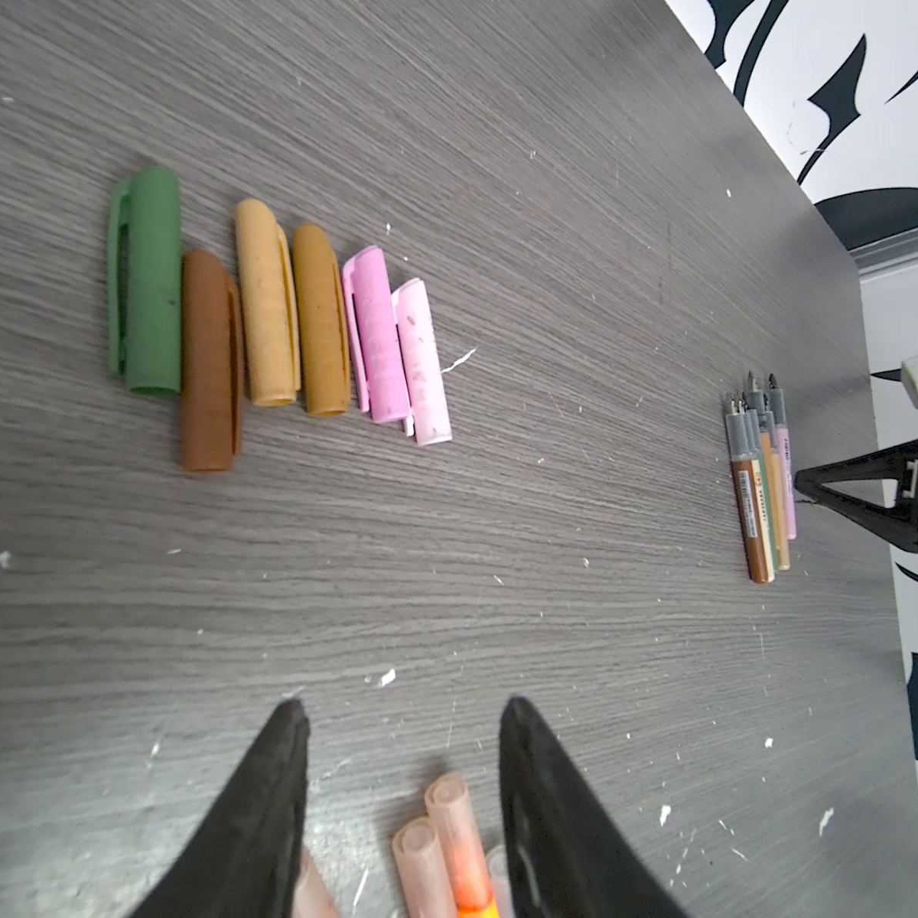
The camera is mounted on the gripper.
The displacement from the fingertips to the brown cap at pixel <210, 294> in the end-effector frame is 2.0 in to the left, 2.2 in up and 3.4 in forward.
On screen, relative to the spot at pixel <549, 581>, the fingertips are lower.
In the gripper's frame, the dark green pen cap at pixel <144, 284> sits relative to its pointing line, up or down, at 2.4 in up.
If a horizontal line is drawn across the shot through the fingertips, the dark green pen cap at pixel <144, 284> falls above it.
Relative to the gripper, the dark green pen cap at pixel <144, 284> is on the left.
